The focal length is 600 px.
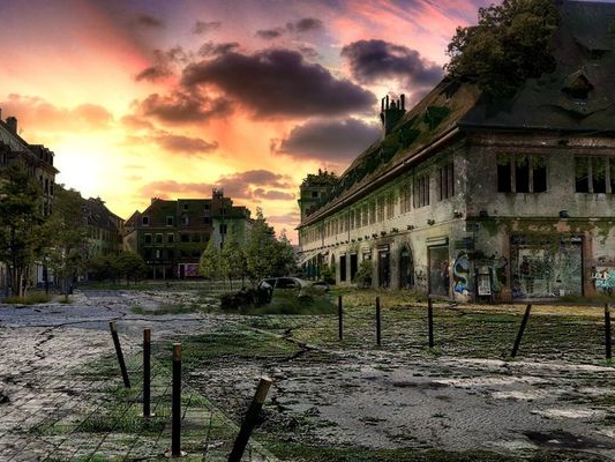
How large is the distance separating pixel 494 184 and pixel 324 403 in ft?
68.3

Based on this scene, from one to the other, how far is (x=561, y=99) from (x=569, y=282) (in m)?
8.27

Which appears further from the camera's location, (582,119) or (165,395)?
(582,119)

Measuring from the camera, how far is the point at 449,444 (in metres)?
5.42

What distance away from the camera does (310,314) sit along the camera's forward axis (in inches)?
849

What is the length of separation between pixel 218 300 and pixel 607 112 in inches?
822

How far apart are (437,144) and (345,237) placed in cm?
2308

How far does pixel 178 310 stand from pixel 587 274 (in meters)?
17.7

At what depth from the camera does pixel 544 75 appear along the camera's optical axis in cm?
2827

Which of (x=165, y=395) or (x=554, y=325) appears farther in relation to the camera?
(x=554, y=325)

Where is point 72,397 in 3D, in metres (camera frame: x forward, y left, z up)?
(7.28, 2.89, -2.05)

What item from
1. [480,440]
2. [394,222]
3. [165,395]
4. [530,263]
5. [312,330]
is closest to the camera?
[480,440]

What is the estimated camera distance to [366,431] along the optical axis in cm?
585

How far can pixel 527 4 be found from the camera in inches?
1106

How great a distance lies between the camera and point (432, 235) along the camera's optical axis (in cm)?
2921

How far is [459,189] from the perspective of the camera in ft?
85.3

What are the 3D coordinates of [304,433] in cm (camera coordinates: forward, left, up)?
(576, 3, -195)

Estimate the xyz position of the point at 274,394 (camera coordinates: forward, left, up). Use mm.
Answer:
(7521, 422, -2055)

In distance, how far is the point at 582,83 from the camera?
27658mm

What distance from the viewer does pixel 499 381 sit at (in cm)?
839

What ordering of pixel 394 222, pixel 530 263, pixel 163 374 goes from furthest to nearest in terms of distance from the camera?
1. pixel 394 222
2. pixel 530 263
3. pixel 163 374

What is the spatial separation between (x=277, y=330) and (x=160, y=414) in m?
9.35
